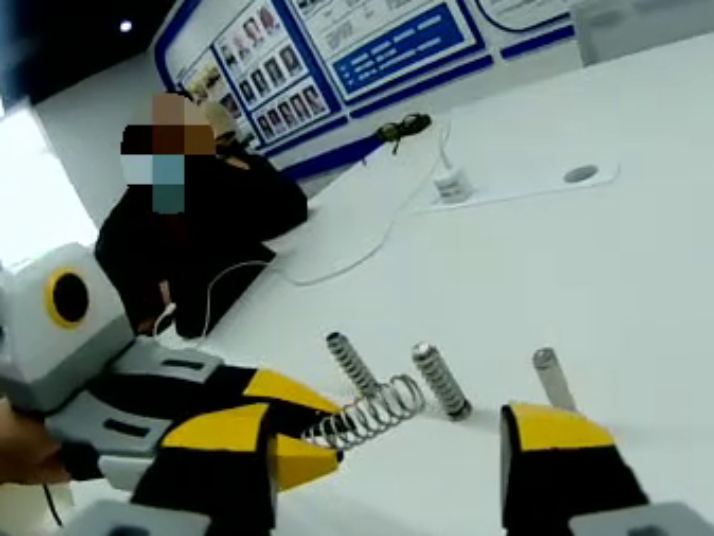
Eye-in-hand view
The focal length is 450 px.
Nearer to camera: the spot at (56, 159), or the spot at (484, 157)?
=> The spot at (484, 157)
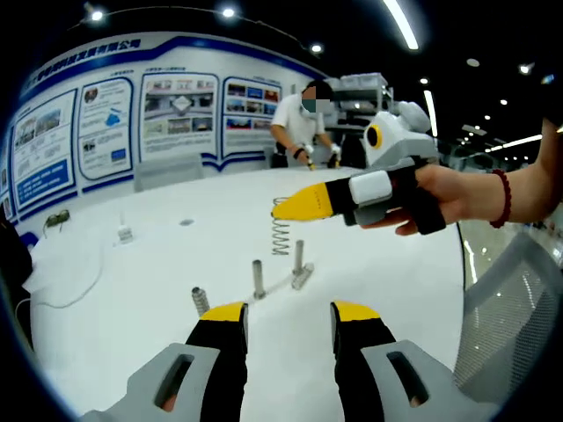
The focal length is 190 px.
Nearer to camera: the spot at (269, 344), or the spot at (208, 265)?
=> The spot at (269, 344)
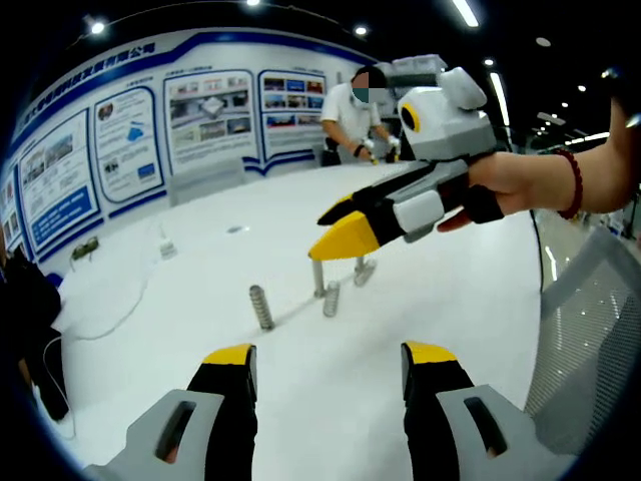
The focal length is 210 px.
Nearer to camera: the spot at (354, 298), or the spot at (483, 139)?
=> The spot at (483, 139)
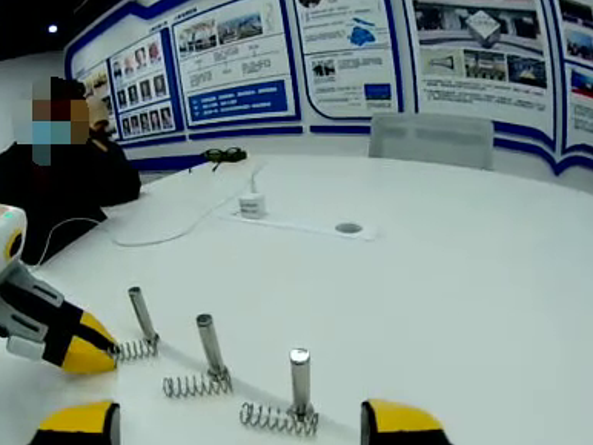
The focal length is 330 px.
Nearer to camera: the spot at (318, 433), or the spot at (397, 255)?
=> The spot at (318, 433)
